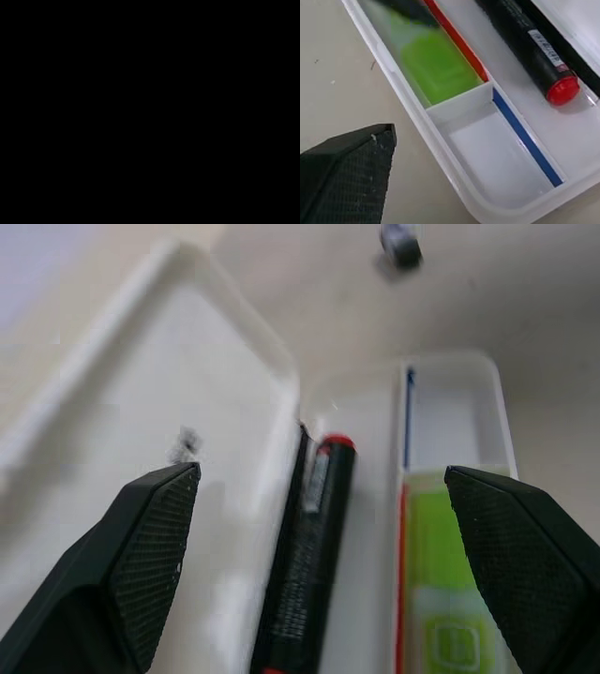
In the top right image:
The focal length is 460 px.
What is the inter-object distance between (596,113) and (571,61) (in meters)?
0.029

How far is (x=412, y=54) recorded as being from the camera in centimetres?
22.5

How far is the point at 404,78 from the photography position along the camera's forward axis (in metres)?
0.218

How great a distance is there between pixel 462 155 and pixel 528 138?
0.030m

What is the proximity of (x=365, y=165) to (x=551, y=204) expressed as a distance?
12.2 centimetres

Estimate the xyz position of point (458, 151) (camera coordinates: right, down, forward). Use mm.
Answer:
(4, 17, 207)

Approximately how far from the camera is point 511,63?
0.768 feet

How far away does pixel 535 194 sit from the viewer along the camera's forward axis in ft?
0.639

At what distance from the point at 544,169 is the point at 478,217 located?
36 mm

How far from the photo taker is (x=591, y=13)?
22.0cm

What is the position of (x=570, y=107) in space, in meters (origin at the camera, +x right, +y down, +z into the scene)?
(0.058, -0.002, 0.218)

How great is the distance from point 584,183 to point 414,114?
0.083 m

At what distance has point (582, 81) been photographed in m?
0.218

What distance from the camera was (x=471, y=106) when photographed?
0.714ft

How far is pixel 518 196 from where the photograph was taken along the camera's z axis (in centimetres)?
19.4

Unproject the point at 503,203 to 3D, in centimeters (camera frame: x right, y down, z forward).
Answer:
(2.3, 3.8, 19.3)

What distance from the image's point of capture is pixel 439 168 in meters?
0.207
